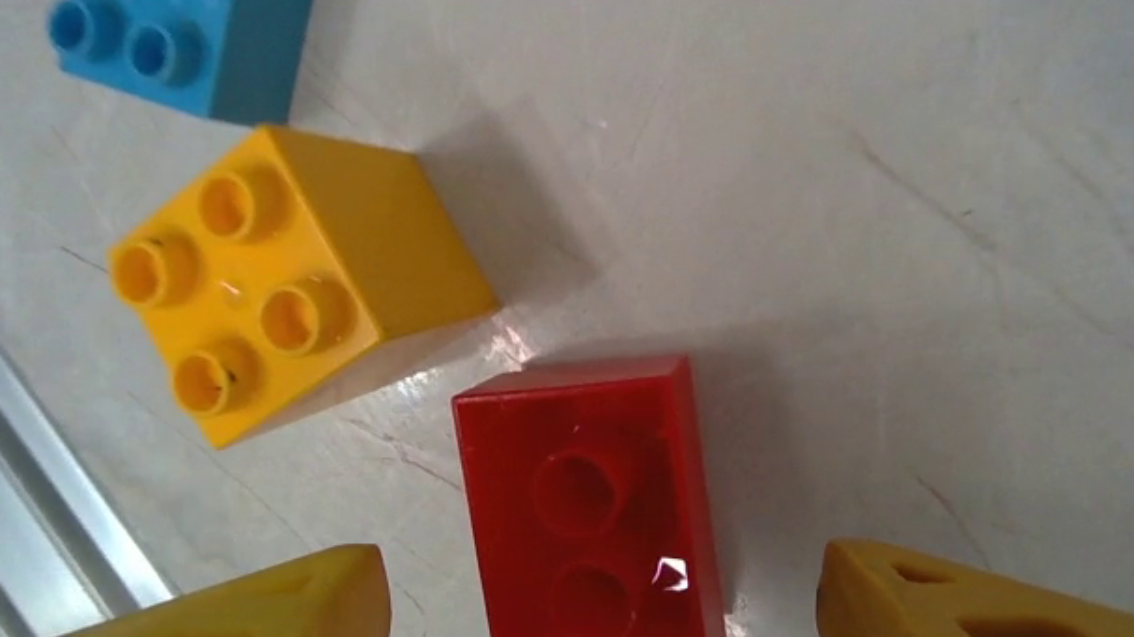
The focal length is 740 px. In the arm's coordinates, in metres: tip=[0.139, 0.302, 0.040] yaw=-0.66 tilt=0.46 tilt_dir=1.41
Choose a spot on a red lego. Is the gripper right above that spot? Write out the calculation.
Red lego: pixel (580, 452)
Going straight down, the gripper lands at: (617, 552)
Gap right in the picture ≈ -0.005 m
Gap up in the picture ≈ 0.014 m
Picture right, in the arm's axes = (cos(yaw), sin(yaw)) = (cos(-0.66), sin(-0.66)) = (0.790, -0.613)
Picture up, in the arm's axes = (-sin(yaw), cos(yaw)) = (0.613, 0.790)
Move = gap right × picture right + gap up × picture up = -0.005 × (0.790, -0.613) + 0.014 × (0.613, 0.790) = (0.005, 0.014) m
Target = tip + move = (0.139, 0.302) + (0.005, 0.014) = (0.144, 0.316) m
Length of the move = √(0.005² + 0.014²) = 0.015 m
Lined up (within 0.02 m)? 0.015 < 0.02, so yes
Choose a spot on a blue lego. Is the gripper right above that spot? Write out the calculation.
Blue lego: pixel (184, 14)
Going straight down, the gripper lands at: (617, 552)
Gap right in the picture ≈ -0.068 m
Gap up in the picture ≈ 0.081 m
Picture right, in the arm's axes = (cos(yaw), sin(yaw)) = (cos(-0.66), sin(-0.66)) = (0.790, -0.613)
Picture up, in the arm's axes = (-sin(yaw), cos(yaw)) = (0.613, 0.790)
Move = gap right × picture right + gap up × picture up = -0.068 × (0.790, -0.613) + 0.081 × (0.613, 0.790) = (-0.004, 0.106) m
Target = tip + move = (0.139, 0.302) + (-0.004, 0.106) = (0.135, 0.408) m
Length of the move = √((-0.004)² + 0.106²) = 0.106 m
Lined up (within 0.02 m)? 0.106 ≥ 0.02, so no
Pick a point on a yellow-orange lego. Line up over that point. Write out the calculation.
Yellow-orange lego: pixel (312, 249)
Going straight down, the gripper lands at: (617, 552)
Gap right in the picture ≈ -0.034 m
Gap up in the picture ≈ 0.042 m
Picture right, in the arm's axes = (cos(yaw), sin(yaw)) = (cos(-0.66), sin(-0.66)) = (0.790, -0.613)
Picture up, in the arm's axes = (-sin(yaw), cos(yaw)) = (0.613, 0.790)
Move = gap right × picture right + gap up × picture up = -0.034 × (0.790, -0.613) + 0.042 × (0.613, 0.790) = (-0.001, 0.054) m
Target = tip + move = (0.139, 0.302) + (-0.001, 0.054) = (0.138, 0.356) m
Length of the move = √((-0.001)² + 0.054²) = 0.054 m
Lined up before moving (within 0.02 m)? 0.054 ≥ 0.02, so no
